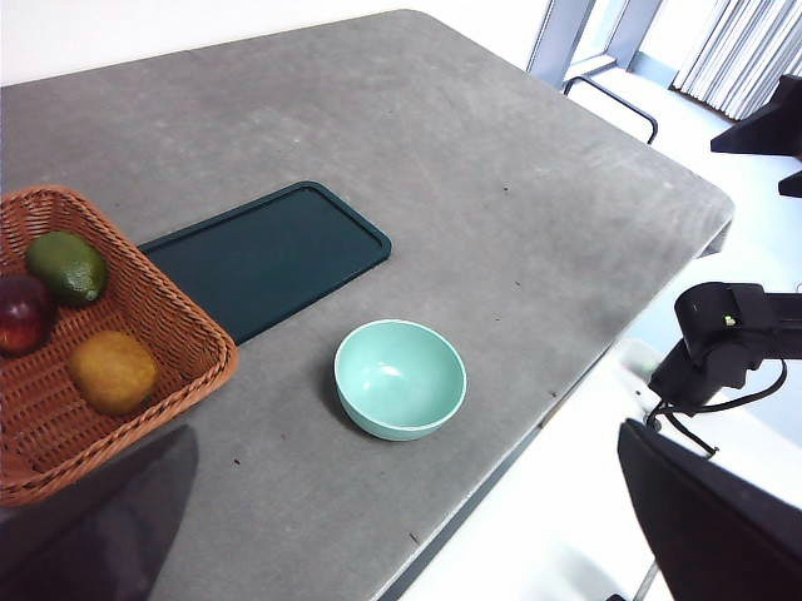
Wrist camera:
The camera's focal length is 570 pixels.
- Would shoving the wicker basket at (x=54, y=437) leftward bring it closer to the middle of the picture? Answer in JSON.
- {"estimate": "no"}
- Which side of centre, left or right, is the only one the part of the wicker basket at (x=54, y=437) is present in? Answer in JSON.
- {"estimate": "left"}
